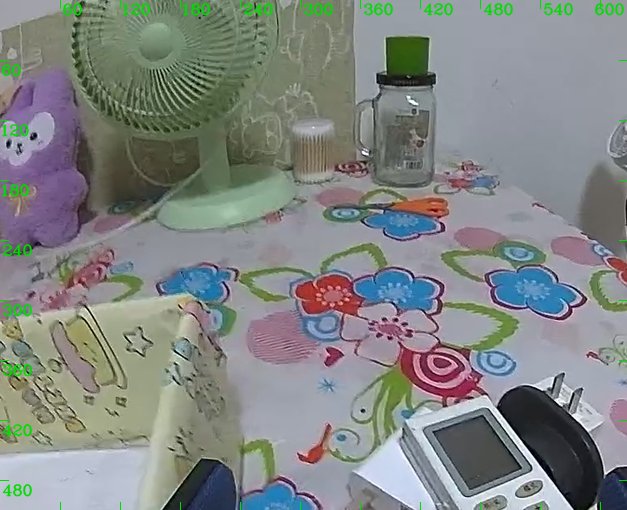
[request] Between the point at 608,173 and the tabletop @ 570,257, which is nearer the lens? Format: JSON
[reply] {"estimate": "tabletop @ 570,257"}
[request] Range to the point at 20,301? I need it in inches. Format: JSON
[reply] {"estimate_in": 17.5}
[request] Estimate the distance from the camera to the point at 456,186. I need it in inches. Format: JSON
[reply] {"estimate_in": 23.5}
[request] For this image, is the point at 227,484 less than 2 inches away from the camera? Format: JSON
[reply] {"estimate": false}
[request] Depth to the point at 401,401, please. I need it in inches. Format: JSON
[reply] {"estimate_in": 10.9}
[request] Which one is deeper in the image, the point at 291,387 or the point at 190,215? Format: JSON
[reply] {"estimate": "point at 190,215"}
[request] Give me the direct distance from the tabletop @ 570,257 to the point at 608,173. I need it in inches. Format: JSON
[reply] {"estimate_in": 20.5}
